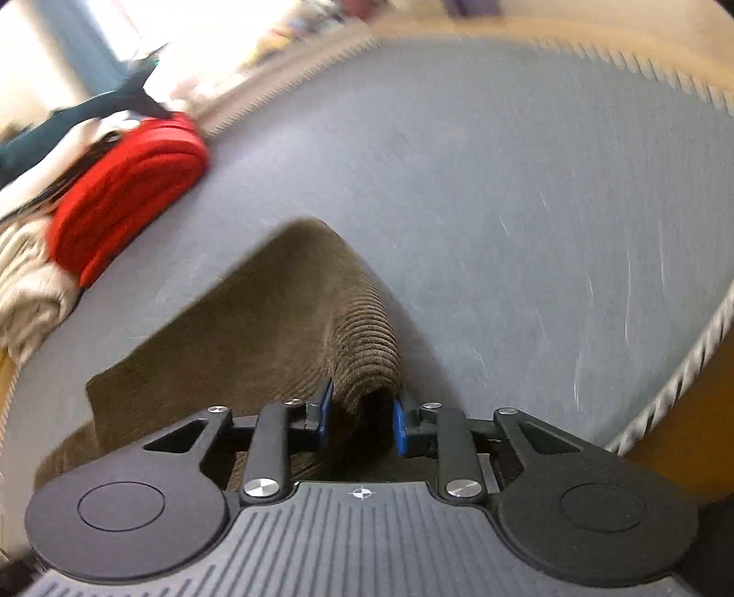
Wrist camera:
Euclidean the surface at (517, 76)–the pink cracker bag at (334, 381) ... not in the image
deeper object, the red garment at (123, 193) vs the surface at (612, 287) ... the red garment at (123, 193)
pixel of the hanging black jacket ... not in the image
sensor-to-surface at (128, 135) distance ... 80.5 cm
